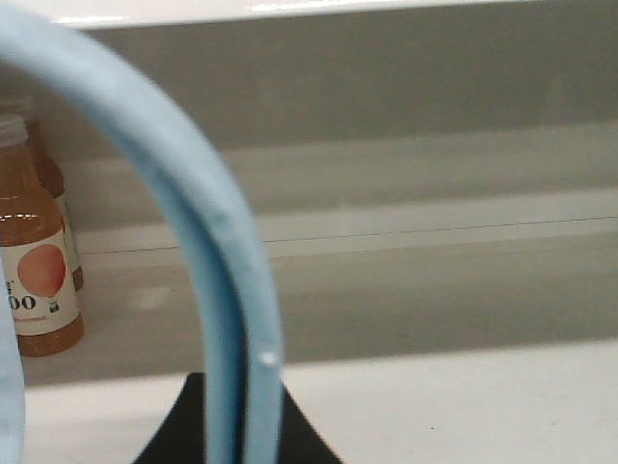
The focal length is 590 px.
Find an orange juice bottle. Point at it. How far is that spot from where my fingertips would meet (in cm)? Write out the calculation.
Where the fingertips would meet: pixel (234, 413), depth ≈ 12.0 cm
Orange juice bottle: pixel (25, 212), depth ≈ 46.4 cm
Forward = object depth - fingertip depth = 46.4 - 12.0 = 34.4 cm
Right of the fingertips ≈ -16.3 cm
Down from the fingertips ≈ -7.2 cm
Distance = √(forward² + right² + down²) = √(34.4² + (-16.3)² + (-7.2)²) = 38.7 cm
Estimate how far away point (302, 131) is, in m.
0.599
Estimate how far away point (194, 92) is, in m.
0.579
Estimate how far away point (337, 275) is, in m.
0.587
